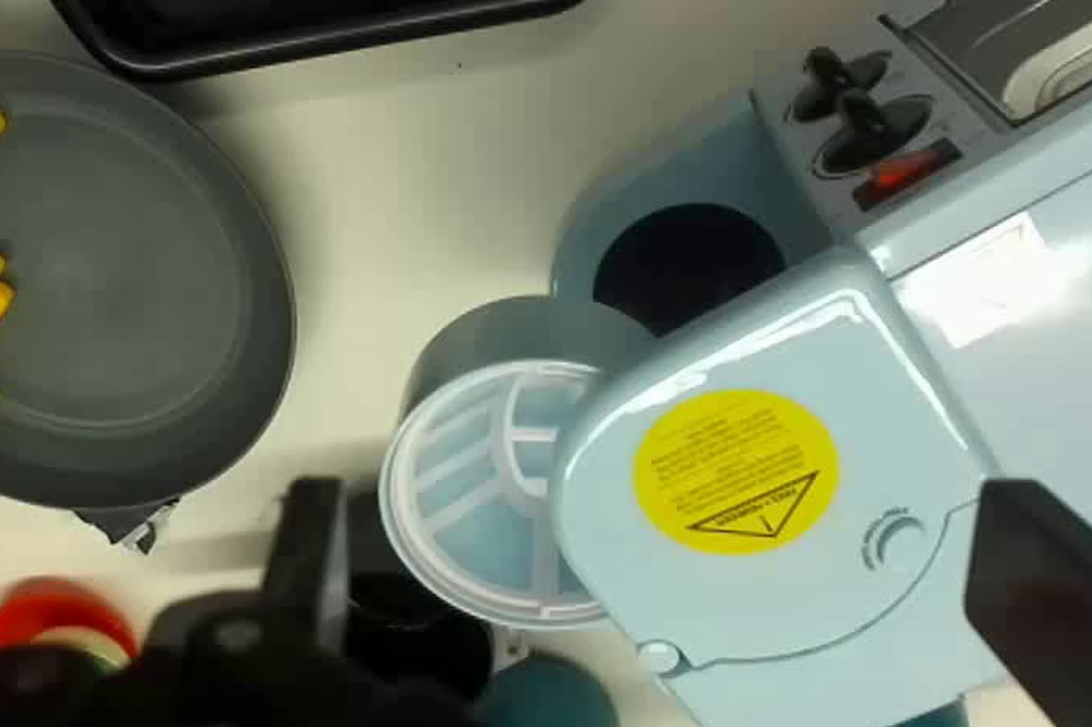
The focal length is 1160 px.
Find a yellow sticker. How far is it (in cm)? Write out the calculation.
Pixel: (736, 458)
Edge pixels: (634, 472), (837, 472)
Size in pixels = 837 − 634 = 203 px
True size ≈ 6.5 cm
Distance from the camera = focal length × true size / size in pixels = 1160 × 6.5 / 203 = 37.1 cm
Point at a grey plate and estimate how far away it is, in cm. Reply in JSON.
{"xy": [138, 347], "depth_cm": 63.5}
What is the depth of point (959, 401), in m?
0.367
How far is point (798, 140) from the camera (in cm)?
44.1
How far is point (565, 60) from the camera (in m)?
0.544
